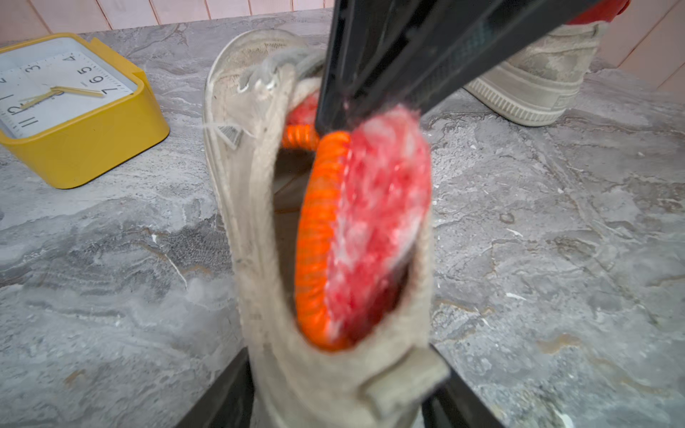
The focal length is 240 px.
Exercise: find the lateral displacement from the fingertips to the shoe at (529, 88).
0.205 m to the right

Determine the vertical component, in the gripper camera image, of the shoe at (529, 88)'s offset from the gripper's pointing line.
0.089 m up

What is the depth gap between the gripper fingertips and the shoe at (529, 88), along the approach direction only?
approximately 0.222 m

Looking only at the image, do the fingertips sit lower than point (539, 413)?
no

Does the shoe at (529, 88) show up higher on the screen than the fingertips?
yes

